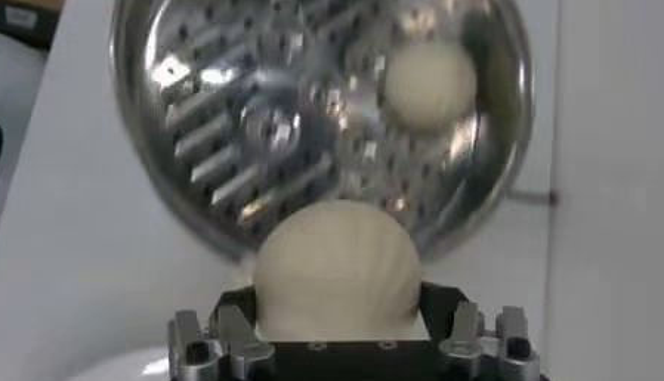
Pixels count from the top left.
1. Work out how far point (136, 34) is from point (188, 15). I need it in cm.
~6cm
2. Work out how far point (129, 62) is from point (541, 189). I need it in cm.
~48cm
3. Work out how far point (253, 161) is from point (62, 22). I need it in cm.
~31cm
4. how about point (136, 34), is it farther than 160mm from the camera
Yes
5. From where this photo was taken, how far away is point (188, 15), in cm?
Close to 38cm.
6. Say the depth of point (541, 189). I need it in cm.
Its depth is about 59cm.
